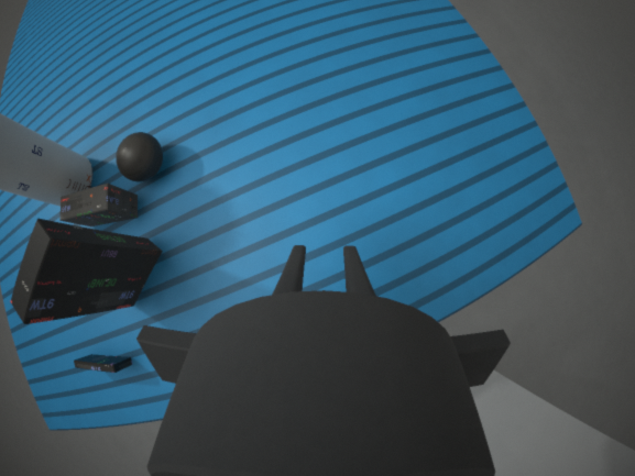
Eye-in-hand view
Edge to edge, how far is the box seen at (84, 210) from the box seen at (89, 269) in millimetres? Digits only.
20
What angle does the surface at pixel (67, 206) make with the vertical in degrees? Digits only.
90
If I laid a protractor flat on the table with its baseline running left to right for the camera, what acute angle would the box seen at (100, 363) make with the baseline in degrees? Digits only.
9
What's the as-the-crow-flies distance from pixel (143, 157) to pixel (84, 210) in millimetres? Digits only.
63
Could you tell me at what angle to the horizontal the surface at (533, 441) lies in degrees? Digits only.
90
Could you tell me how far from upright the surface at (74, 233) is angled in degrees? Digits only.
0
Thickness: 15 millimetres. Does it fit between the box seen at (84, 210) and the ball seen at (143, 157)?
no
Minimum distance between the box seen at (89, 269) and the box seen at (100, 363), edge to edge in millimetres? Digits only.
47
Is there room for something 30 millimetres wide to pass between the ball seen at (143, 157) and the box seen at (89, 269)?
yes
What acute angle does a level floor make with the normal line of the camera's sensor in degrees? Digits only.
85
